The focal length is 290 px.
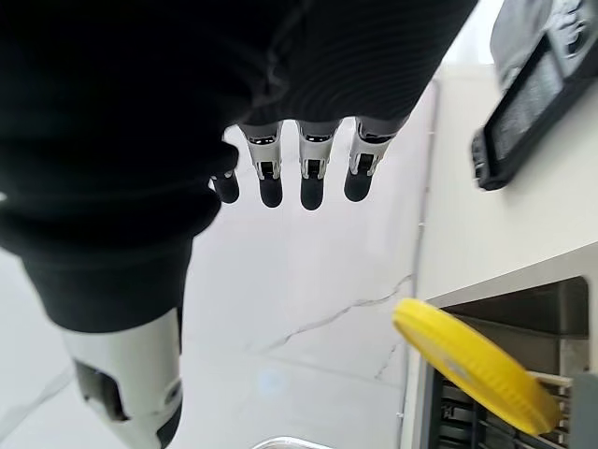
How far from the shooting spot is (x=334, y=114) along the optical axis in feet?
0.28

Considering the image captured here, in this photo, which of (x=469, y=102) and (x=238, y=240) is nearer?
(x=469, y=102)

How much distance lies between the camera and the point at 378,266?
693 millimetres

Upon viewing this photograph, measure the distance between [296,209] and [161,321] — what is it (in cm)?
71.0

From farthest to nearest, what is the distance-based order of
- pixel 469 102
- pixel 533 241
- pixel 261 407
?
pixel 261 407 > pixel 469 102 > pixel 533 241

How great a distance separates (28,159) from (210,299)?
71.3 cm

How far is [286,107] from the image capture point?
79 millimetres

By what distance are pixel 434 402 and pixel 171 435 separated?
0.48m

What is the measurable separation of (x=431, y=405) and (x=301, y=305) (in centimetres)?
32.1

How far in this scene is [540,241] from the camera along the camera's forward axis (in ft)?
0.91

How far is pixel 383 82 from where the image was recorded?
0.245ft

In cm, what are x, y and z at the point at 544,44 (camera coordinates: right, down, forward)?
(23.4, -17.7, 25.6)

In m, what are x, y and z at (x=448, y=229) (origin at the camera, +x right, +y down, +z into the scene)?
(0.301, -0.020, 0.535)

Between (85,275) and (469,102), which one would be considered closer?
(85,275)

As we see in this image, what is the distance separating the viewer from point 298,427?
62.3cm

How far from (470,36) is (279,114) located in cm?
75.3

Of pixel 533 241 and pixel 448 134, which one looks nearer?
pixel 533 241

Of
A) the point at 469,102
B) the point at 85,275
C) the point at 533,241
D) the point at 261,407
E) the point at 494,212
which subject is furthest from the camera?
the point at 261,407

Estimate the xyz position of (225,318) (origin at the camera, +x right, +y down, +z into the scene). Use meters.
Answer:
(-0.143, 0.189, 0.707)

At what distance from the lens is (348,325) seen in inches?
26.21

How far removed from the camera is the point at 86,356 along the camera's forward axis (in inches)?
2.48

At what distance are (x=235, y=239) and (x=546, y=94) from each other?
63.5 centimetres

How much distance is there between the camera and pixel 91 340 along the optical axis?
0.06 metres
